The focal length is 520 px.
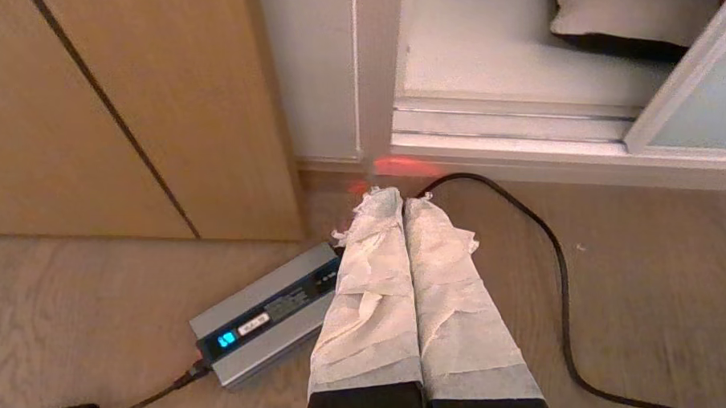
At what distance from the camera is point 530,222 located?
2.681ft

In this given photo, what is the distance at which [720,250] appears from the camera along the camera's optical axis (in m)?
0.798

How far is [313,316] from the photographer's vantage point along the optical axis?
2.246 feet

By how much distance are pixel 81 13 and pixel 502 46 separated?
25.84 inches

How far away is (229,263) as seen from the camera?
775 mm

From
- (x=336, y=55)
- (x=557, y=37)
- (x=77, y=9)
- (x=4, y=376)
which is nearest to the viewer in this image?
(x=77, y=9)

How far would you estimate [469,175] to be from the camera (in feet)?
2.768

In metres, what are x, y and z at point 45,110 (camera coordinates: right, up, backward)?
(-0.315, 0.092, -0.509)

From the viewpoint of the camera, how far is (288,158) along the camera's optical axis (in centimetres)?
60.2

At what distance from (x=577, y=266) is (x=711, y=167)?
10.01 inches

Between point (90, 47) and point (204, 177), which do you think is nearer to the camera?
point (90, 47)

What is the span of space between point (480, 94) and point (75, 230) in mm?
645

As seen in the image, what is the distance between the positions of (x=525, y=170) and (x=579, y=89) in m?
0.153

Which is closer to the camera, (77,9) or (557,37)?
(77,9)

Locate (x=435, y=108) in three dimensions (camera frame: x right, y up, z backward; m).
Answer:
(0.111, 0.149, -0.831)

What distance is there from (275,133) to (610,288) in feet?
1.772

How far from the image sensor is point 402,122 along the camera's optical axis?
815 millimetres

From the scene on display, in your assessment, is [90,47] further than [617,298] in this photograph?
No

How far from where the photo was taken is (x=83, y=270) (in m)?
0.765

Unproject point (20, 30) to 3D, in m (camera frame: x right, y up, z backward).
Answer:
(-0.279, 0.141, -0.420)

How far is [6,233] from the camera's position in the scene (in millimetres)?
756

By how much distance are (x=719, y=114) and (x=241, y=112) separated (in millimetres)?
627

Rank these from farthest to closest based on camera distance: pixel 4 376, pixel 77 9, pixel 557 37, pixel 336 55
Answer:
pixel 557 37 → pixel 4 376 → pixel 336 55 → pixel 77 9
